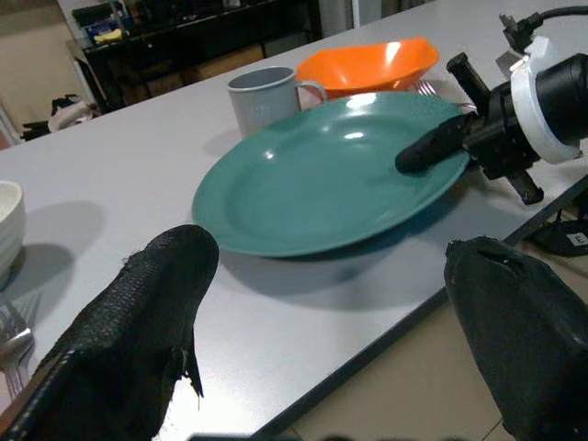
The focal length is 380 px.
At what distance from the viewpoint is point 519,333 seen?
0.070m

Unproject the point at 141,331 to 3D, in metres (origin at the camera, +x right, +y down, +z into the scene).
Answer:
(-0.027, 0.019, 0.064)

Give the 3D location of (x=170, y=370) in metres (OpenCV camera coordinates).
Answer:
(-0.025, 0.029, 0.074)

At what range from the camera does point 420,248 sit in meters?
0.267

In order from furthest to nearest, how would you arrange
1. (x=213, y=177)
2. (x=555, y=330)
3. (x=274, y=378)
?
(x=213, y=177)
(x=274, y=378)
(x=555, y=330)

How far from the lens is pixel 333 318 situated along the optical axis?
233 mm

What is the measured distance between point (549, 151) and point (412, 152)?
0.101 m

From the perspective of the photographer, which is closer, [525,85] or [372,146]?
[525,85]

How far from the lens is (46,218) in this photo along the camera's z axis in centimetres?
40.6

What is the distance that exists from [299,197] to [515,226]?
0.171m

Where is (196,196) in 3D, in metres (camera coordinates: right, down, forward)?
(-0.089, -0.022, 0.331)

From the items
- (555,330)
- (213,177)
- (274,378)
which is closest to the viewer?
(555,330)

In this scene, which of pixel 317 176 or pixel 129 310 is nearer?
pixel 129 310

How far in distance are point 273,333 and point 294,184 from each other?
158mm

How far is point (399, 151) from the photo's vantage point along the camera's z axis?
0.351 m

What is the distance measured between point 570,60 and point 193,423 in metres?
0.283

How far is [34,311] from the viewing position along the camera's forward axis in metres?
0.288

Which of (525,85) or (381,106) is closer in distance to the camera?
(525,85)

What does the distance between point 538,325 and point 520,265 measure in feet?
0.041

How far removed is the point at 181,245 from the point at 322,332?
0.164 m

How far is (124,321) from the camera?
6.2 centimetres

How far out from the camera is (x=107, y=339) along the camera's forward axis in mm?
60

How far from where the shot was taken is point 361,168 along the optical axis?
0.348 meters
